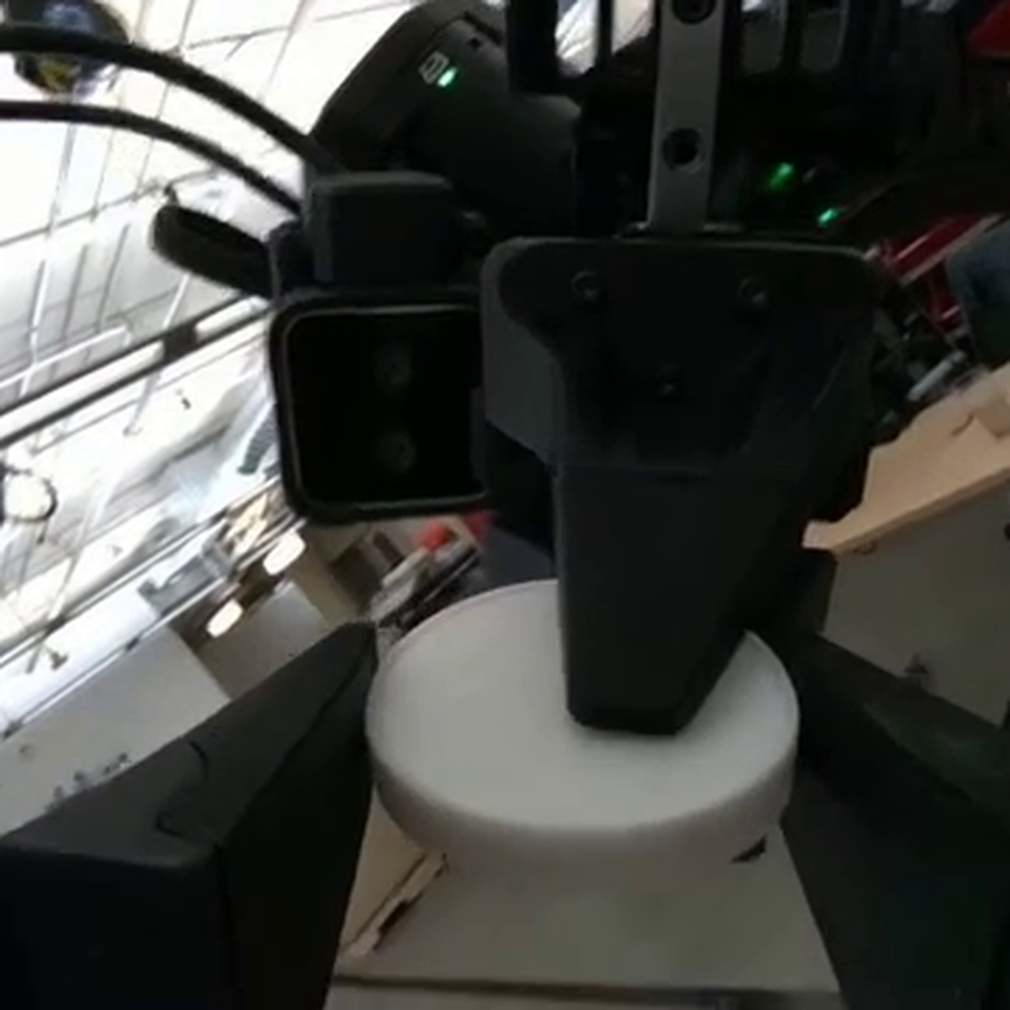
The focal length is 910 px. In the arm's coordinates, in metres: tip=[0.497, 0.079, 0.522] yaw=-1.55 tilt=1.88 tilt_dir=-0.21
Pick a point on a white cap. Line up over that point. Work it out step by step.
White cap: at (582, 744)
Going straight down, the gripper lands at: (580, 671)
Gap right in the picture: about -0.004 m
Gap up in the picture: about -0.019 m
Picture right, in the arm's axes = (cos(yaw), sin(yaw)) = (cos(-1.55), sin(-1.55)) = (0.021, -1.000)
Picture up, in the arm's axes = (-sin(yaw), cos(yaw)) = (1.000, 0.021)
Move = gap right * picture right + gap up * picture up = -0.004 * (0.021, -1.000) + (-0.019) * (1.000, 0.021) = (-0.019, 0.004) m
Target = tip + move = (0.497, 0.079) + (-0.019, 0.004) = (0.478, 0.083) m
Distance to move = sqrt((-0.019)^2 + 0.004^2) = 0.019 m
Lined up to begin with (within 0.02 m)? 0.019 < 0.02, so yes
